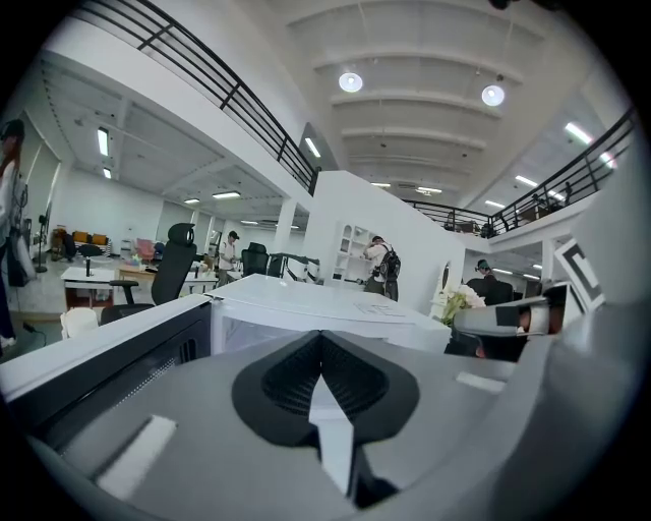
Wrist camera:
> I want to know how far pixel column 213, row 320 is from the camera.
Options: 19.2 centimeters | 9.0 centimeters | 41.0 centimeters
19.2 centimeters
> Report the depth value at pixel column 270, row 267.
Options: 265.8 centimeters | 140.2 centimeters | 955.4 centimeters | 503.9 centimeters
265.8 centimeters
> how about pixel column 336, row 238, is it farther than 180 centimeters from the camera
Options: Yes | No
Yes
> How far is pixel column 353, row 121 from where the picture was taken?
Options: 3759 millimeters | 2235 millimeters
3759 millimeters
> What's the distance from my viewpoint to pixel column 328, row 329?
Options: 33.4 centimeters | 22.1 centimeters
22.1 centimeters
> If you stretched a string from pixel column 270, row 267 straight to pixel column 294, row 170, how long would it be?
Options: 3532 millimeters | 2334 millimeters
2334 millimeters
